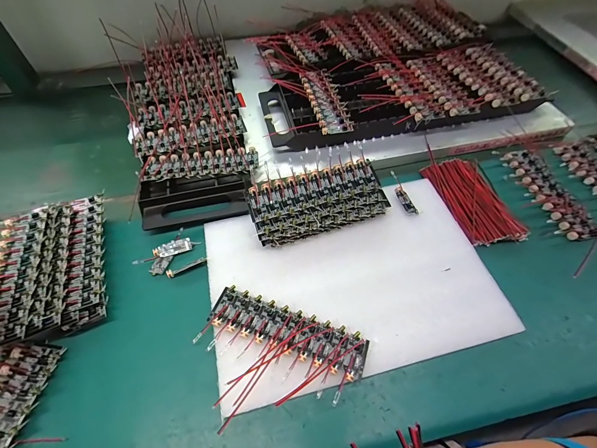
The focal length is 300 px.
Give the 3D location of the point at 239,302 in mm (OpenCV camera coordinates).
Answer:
(-64, 85, 328)

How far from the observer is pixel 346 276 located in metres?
0.35

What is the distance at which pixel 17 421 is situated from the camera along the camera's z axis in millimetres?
270

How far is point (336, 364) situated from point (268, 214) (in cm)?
17.5

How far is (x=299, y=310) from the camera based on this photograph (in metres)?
0.32

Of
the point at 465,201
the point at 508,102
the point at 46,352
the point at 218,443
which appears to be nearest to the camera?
the point at 218,443

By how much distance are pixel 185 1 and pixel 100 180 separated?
40.2cm

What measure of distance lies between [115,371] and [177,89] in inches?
17.23

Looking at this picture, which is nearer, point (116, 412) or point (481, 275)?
point (116, 412)

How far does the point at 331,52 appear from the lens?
0.55m

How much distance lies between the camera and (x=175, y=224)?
1.303 ft

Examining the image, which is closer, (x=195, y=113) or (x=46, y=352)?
(x=46, y=352)

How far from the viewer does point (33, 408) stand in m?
0.28

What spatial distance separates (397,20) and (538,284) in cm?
56.4

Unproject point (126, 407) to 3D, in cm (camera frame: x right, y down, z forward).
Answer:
(-16.6, 17.7, 29.1)

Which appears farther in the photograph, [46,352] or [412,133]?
[412,133]

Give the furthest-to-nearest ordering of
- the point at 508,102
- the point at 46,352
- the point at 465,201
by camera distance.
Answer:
the point at 508,102, the point at 465,201, the point at 46,352

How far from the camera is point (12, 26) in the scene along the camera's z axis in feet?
1.98

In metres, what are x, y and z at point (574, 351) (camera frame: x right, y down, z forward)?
(0.287, 0.132, 0.313)

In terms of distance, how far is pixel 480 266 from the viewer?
35.7cm

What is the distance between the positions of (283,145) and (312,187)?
10.5 centimetres

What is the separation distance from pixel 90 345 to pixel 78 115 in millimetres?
457

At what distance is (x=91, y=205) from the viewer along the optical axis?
0.39 meters
